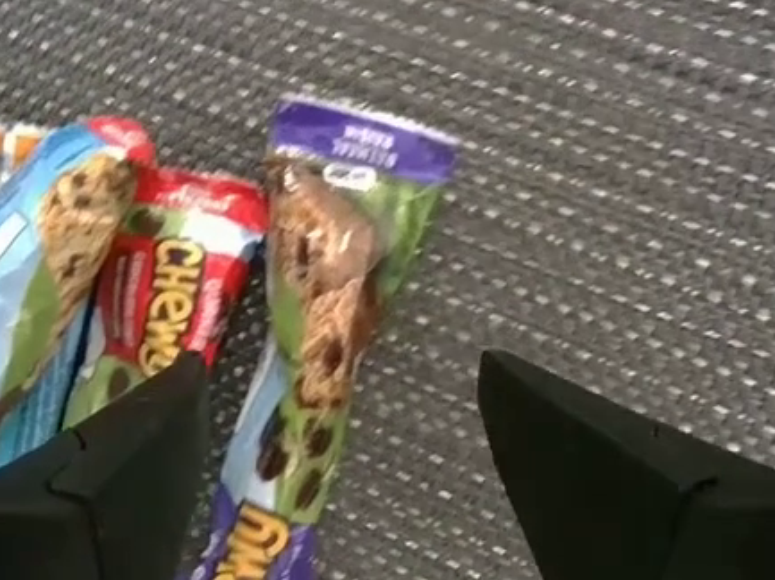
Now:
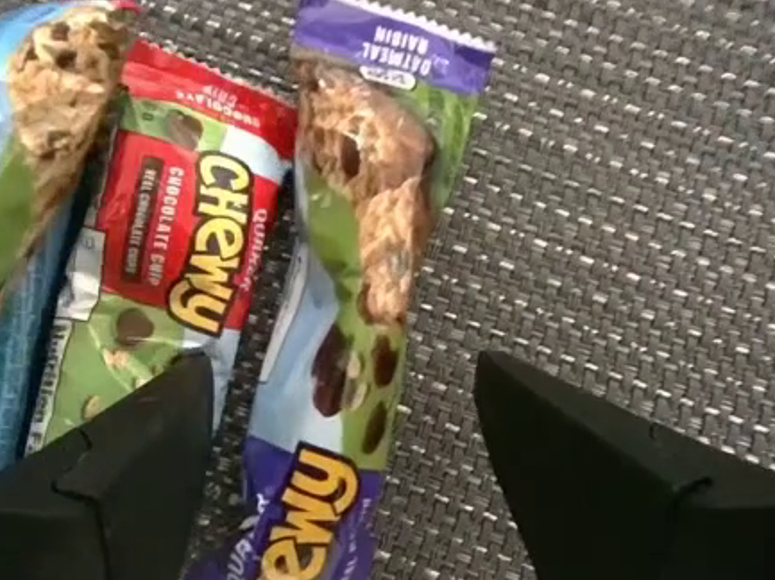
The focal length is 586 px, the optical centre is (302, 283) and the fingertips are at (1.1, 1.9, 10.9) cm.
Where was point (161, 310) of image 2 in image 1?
[134, 368]
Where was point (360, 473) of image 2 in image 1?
[291, 526]
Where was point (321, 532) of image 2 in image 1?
[256, 570]
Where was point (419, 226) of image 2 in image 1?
[360, 320]
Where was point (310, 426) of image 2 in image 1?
[253, 485]
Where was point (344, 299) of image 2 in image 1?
[287, 384]
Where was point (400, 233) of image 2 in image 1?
[338, 329]
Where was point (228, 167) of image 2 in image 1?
[185, 248]
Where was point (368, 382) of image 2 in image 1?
[299, 455]
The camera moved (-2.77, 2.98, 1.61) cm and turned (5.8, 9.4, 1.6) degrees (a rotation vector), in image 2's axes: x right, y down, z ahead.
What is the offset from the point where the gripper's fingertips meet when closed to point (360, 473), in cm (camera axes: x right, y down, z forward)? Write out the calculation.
In image 1: (291, 526)
Lens distortion: small
Without the rotation = (291, 526) rotated by (-5.8, -9.4, -1.6) degrees = (199, 605)
Disparity in x = 199 - 360 = -161 px
Pixels from centre = 199 - 302 = -103 px
Depth = (focal length * move right - pixels from centre * move ahead) / disparity = (586 * (-2.77) - (-103) * 1.61) / (-161) = (-1623.22 - (-165.83)) / (-161) = -1457.39 / (-161) = 9.1 cm
Right of the camera = (x - centre x) * depth / focal length = (360 - 302) * 9.1 / 586 = 0.9 cm
Down from the camera = (y - centre y) * depth / focal length = (473 - 283) * 9.1 / 586 = 3.0 cm
Offset = (right, down, depth) - fingertips = (0.9, 3.0, 9.1) - (1.1, 1.9, 10.9) = (-0.2, 1.1, -1.8) cm
Between the fingers? yes
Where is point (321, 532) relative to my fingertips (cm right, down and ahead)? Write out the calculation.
In image 1: (256, 570)
Lens distortion: small
Without the rotation = (256, 570) rotated by (-5.8, -9.4, -1.6) degrees = (161, 660)
Disparity in x = 161 - 321 = -160 px
Pixels from centre = 161 - 302 = -141 px
Depth = (focal length * move right - pixels from centre * move ahead) / disparity = (586 * (-2.77) - (-141) * 1.61) / (-160) = (-1623.22 - (-227.01)) / (-160) = -1396.21 / (-160) = 8.7 cm
Right of the camera = (x - centre x) * depth / focal length = (321 - 302) * 8.7 / 586 = 0.3 cm
Down from the camera = (y - centre y) * depth / focal length = (532 - 283) * 8.7 / 586 = 3.7 cm
Offset = (right, down, depth) - fingertips = (0.3, 3.7, 8.7) - (1.1, 1.9, 10.9) = (-0.8, 1.8, -2.2) cm
Between the fingers? maybe
